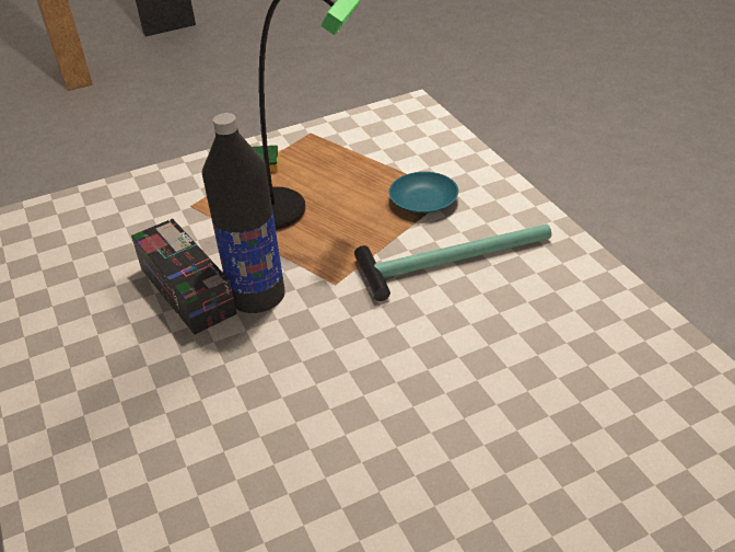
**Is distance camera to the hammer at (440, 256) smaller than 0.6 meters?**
No

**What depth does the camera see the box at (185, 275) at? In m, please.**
1.25 meters

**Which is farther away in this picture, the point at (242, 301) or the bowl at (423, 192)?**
The bowl at (423, 192)

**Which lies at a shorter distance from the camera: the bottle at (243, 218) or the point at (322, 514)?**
The point at (322, 514)

